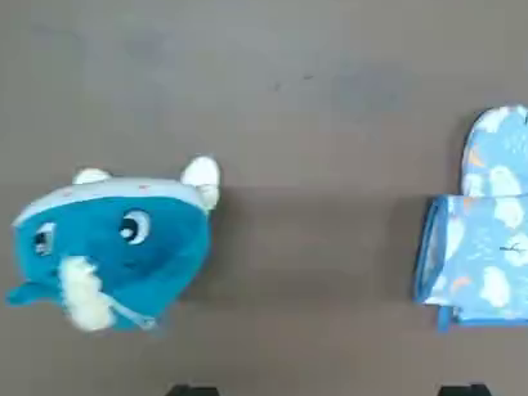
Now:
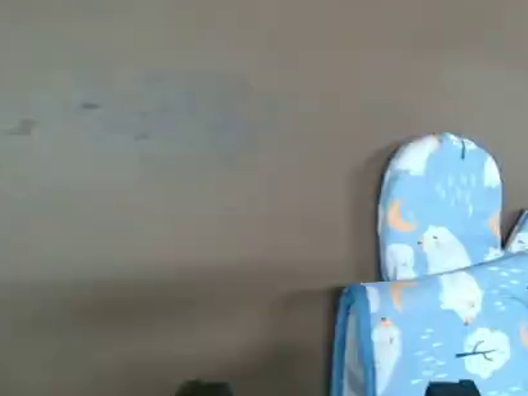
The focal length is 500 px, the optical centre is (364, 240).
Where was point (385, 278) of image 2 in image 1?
[462, 194]
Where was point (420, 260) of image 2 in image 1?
[486, 186]
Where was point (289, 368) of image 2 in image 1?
[396, 240]
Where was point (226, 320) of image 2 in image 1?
[364, 207]
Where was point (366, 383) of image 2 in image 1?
[439, 253]
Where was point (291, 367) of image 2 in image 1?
[398, 240]
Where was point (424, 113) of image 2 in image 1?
[505, 90]
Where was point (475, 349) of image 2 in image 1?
[513, 247]
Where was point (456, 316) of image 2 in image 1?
[504, 224]
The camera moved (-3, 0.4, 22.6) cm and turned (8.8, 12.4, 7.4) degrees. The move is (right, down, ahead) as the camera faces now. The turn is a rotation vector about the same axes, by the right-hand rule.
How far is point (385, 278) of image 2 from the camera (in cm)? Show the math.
Same point in image 1: (462, 194)
Lens distortion: small
Corrected for the turn = (462, 194) rotated by (-8.8, -12.4, -7.4) degrees = (351, 266)
Disparity in x = 351 − 385 = -34 px
Pixels from centre = 351 − 364 = -13 px
Depth = (focal length × move right − pixels from centre × move ahead) / disparity = (500 × (-3) − (-13) × 22.6) / (-34) = (-1500 − (-293.8)) / (-34) = -1206.2 / (-34) = 35.5 cm
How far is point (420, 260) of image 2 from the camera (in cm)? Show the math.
Same point in image 1: (486, 186)
Lens distortion: small
Corrected for the turn = (486, 186) rotated by (-8.8, -12.4, -7.4) degrees = (372, 256)
Disparity in x = 372 − 420 = -48 px
Pixels from centre = 372 − 364 = 8 px
Depth = (focal length × move right − pixels from centre × move ahead) / disparity = (500 × (-3) − 8 × 22.6) / (-48) = (-1500 − 180.8) / (-48) = -1680.8 / (-48) = 35.0 cm
